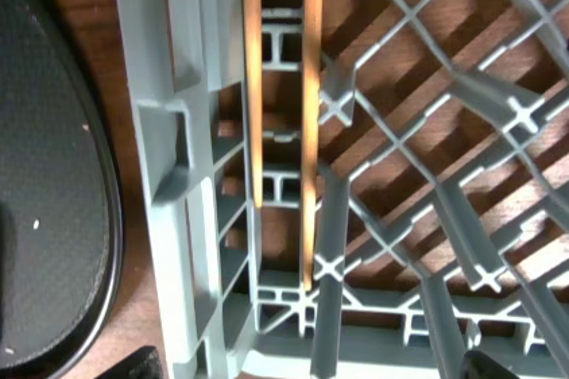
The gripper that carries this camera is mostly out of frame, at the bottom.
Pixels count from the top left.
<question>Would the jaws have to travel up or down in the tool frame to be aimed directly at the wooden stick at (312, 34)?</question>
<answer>Up.</answer>
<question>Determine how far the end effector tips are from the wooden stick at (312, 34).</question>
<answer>5.7 in.</answer>
